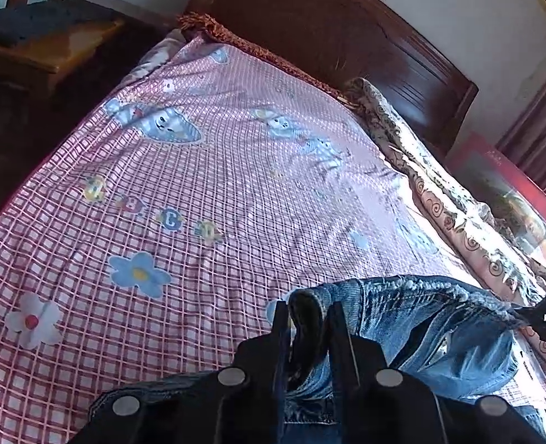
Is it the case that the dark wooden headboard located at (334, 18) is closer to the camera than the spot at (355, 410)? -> no
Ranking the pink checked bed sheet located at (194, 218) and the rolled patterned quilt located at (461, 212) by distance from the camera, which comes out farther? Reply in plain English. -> Of the pink checked bed sheet located at (194, 218) and the rolled patterned quilt located at (461, 212), the one sitting further away is the rolled patterned quilt.
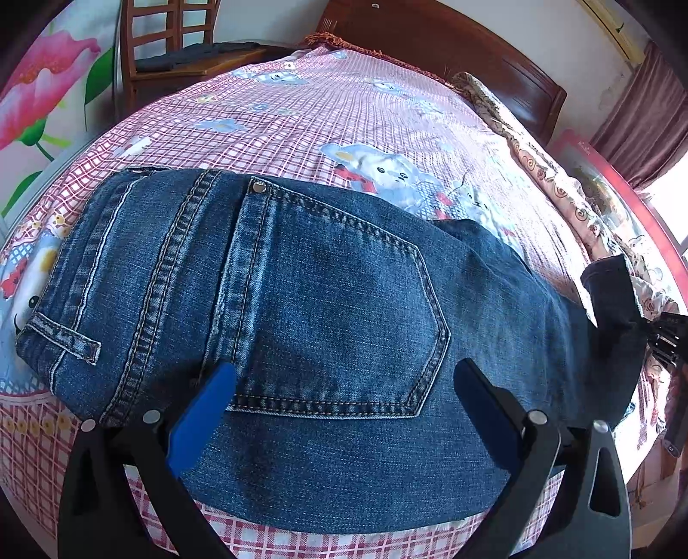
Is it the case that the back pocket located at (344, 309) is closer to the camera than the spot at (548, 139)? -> yes
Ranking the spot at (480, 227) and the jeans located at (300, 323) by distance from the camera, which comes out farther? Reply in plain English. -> Of the spot at (480, 227) and the jeans located at (300, 323), the one sitting further away is the spot at (480, 227).
